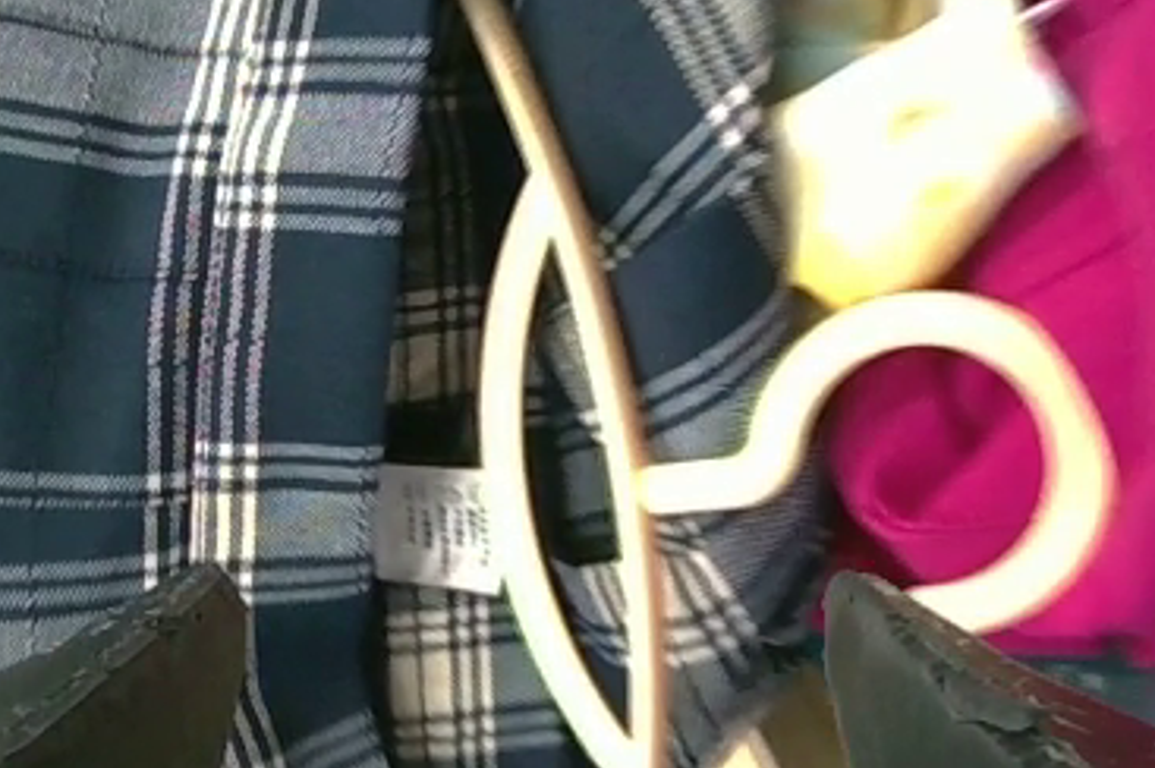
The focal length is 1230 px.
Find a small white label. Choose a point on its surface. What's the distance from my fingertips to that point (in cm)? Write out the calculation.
Where the fingertips would meet: pixel (536, 605), depth ≈ 14.9 cm
Small white label: pixel (432, 527), depth ≈ 29.3 cm
Forward = object depth − fingertip depth = 29.3 − 14.9 = 14.4 cm
Right of the fingertips ≈ -2.7 cm
Down from the fingertips ≈ 0.0 cm
Straight-line distance = √(forward² + right² + down²) = √(14.4² + (-2.7)² + 0.0²) = 14.7 cm
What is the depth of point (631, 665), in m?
0.274
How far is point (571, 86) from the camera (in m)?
0.242
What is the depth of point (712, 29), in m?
0.224
